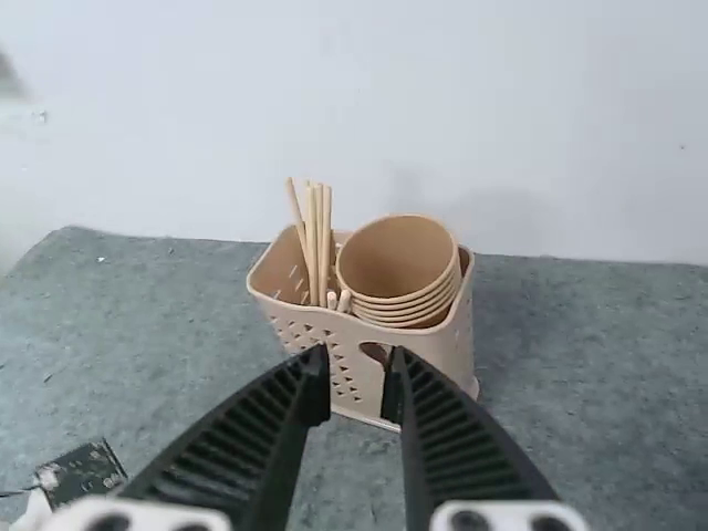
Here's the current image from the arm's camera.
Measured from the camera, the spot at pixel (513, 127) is 0.440 metres away.
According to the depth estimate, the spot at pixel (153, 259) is 0.641 metres from the camera.
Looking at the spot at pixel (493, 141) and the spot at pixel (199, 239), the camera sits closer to the spot at pixel (493, 141).
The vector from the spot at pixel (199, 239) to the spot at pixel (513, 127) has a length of 0.398 metres.
